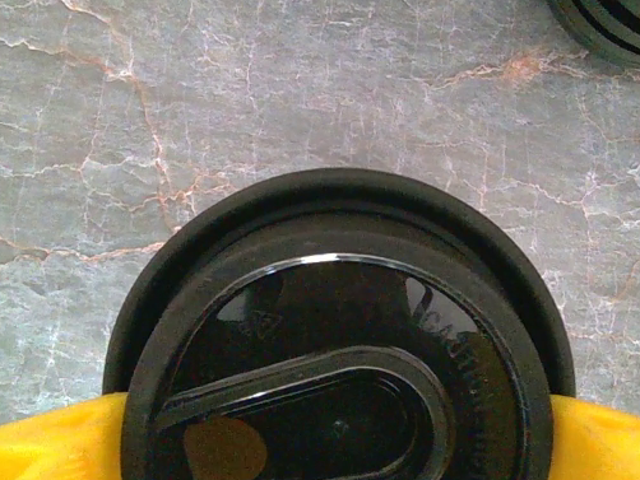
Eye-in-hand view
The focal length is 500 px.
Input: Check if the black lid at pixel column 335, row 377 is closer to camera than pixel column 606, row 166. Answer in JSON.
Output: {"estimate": true}
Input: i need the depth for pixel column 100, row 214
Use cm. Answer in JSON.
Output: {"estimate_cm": 20.3}
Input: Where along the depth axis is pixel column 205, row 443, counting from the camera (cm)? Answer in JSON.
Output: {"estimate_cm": 8.4}
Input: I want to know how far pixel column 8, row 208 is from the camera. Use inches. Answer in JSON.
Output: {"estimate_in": 8.0}
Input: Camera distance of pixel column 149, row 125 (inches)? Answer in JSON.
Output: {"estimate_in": 7.8}
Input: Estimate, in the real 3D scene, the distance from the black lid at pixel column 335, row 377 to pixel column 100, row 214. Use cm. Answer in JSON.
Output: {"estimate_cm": 15.6}
